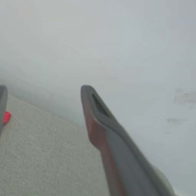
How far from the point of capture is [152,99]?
22.86 inches

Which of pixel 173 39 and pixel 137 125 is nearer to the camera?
pixel 173 39

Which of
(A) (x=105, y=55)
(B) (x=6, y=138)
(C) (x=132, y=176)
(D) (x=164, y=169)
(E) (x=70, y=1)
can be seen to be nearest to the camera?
(C) (x=132, y=176)

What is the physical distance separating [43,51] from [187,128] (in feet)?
1.537

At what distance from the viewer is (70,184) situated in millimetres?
346

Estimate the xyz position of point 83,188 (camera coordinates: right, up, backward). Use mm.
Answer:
(-27, -162, -358)

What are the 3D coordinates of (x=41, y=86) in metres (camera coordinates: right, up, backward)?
(-0.178, 0.036, -0.588)

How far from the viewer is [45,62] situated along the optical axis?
53.2 cm

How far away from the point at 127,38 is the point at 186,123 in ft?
1.013

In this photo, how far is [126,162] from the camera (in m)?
0.074

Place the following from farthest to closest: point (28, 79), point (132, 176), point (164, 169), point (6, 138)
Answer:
point (164, 169) > point (28, 79) > point (6, 138) > point (132, 176)

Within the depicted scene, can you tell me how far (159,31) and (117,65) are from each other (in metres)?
0.122

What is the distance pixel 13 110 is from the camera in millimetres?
390

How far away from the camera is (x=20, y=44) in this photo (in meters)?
0.501

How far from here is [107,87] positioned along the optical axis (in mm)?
568

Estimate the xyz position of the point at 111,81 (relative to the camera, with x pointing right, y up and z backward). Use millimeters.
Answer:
(34, 46, -555)

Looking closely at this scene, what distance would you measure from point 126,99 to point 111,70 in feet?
0.334

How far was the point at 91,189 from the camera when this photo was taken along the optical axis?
36.3 centimetres

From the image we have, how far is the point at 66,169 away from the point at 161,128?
1.221ft

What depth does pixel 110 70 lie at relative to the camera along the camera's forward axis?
0.531 meters

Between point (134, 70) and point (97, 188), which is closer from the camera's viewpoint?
point (97, 188)

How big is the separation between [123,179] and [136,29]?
44.0cm

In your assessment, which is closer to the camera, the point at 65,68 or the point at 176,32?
the point at 176,32
